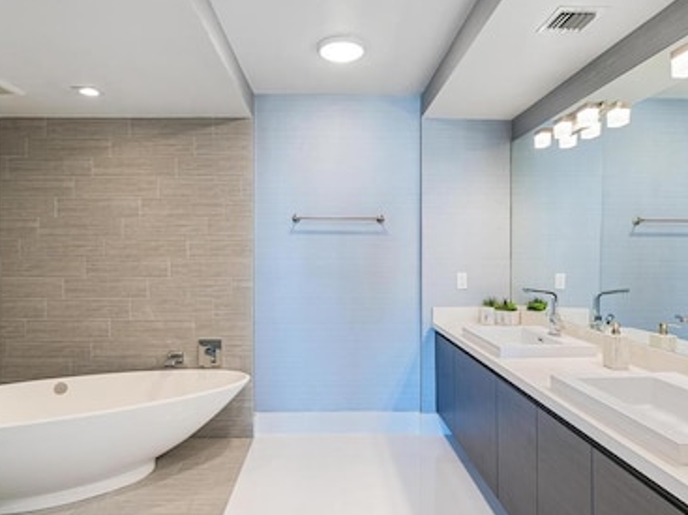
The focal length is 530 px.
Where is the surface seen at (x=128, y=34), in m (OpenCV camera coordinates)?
(-0.99, -1.02, 2.42)

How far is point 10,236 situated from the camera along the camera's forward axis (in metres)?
3.80

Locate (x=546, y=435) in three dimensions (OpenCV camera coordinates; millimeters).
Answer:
(755, 664, 1964)

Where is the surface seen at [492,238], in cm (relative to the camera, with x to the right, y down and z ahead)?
(111, -14, 396)

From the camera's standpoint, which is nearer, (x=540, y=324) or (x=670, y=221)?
(x=670, y=221)

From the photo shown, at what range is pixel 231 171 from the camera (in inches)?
152

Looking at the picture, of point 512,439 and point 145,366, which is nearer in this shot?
point 512,439

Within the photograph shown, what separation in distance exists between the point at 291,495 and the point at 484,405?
46.3 inches

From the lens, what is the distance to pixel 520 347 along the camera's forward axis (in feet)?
8.63

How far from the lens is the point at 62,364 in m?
3.83

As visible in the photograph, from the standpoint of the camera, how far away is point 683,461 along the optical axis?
1.28 meters

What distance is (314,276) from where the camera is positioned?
3.93m

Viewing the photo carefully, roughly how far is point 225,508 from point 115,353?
1594mm

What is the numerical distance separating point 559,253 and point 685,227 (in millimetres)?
1118

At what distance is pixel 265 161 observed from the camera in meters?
3.92

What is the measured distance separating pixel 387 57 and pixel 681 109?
1600 mm

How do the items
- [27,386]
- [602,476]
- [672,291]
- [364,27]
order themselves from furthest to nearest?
[27,386], [364,27], [672,291], [602,476]

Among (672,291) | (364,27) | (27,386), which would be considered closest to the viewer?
(672,291)

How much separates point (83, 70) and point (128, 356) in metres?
1.99

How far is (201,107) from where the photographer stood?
11.8ft

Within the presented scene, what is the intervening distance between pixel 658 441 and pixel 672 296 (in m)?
1.11

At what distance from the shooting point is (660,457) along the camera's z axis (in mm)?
1330
